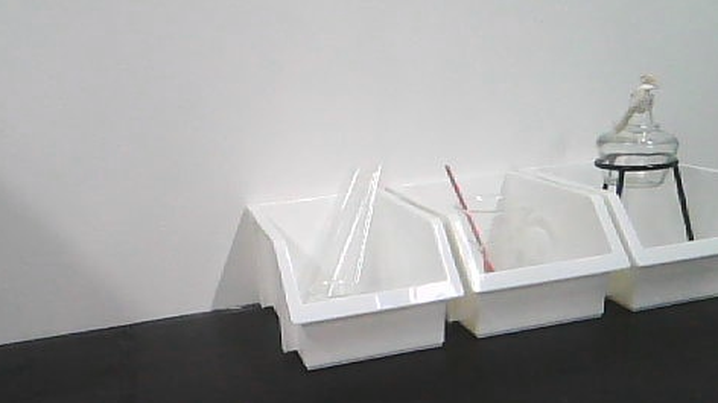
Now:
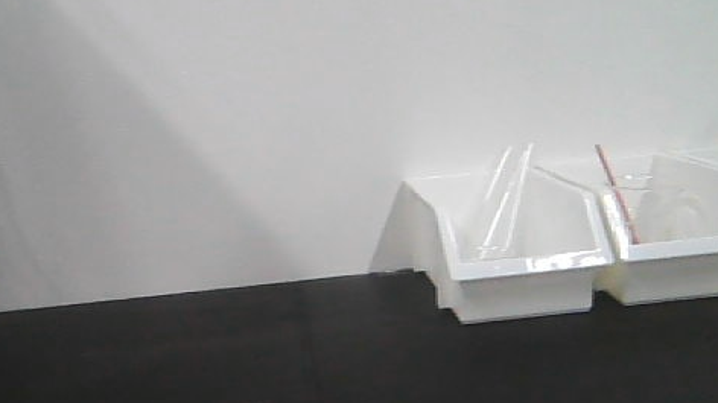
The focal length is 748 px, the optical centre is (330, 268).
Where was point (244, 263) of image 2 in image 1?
[66, 307]
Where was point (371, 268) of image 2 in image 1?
[215, 305]
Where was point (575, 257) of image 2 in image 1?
[425, 290]
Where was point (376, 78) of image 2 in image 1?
[208, 95]
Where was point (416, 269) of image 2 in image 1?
[263, 305]
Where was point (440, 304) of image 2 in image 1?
[285, 348]
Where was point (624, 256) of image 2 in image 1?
[475, 286]
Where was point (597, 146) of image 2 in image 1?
[446, 166]
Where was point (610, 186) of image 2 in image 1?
[461, 209]
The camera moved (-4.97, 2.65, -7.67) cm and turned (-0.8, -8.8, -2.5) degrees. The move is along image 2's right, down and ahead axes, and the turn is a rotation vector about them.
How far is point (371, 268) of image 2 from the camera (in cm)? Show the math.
Same point in image 1: (215, 305)
Lens distortion: small
Without the rotation = (215, 305) rotated by (0.8, 8.8, 2.5) degrees = (330, 292)
Disparity in x = 330 - 371 = -41 px
Pixels from centre = 330 - 330 = 0 px
Depth = (focal length × move right - pixels from centre × move ahead) / disparity = (748 × (-4.97) - 0 × (-7.67)) / (-41) = (-3717.56 - 0) / (-41) = -3717.56 / (-41) = 90.7 cm
